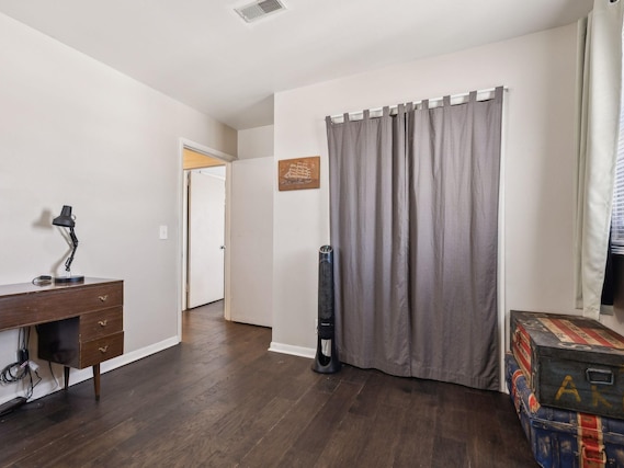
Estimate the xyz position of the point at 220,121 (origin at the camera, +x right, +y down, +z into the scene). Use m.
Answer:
(-1.11, -1.38, 3.79)

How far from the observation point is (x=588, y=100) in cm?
166

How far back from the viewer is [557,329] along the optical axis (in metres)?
1.70

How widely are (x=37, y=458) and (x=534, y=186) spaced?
129 inches

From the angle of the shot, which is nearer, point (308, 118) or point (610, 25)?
point (610, 25)

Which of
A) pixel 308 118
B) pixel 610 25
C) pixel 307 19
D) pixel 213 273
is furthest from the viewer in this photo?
pixel 213 273

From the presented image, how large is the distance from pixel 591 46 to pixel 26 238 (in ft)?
11.8

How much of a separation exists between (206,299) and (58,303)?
10.2 feet

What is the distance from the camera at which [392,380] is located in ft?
7.76

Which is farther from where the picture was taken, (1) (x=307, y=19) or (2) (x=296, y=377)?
(2) (x=296, y=377)

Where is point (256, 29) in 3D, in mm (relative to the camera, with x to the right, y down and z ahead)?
(-378, -1389, 2100)

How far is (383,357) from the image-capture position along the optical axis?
248cm

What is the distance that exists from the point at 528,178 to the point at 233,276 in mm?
3286

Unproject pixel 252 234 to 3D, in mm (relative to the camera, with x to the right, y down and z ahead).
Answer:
(-743, 1, 3900)

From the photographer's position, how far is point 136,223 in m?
2.82

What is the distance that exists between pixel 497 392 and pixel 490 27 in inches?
98.4

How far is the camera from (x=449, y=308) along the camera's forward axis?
7.40ft

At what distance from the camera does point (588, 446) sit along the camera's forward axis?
4.47 feet

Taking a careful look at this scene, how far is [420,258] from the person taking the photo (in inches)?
91.7

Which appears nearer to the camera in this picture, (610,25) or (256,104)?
(610,25)

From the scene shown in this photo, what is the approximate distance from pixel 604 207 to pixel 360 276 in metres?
1.55

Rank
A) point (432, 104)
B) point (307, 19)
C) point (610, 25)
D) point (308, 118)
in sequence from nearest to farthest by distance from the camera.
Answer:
point (610, 25)
point (307, 19)
point (432, 104)
point (308, 118)

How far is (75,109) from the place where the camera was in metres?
2.36
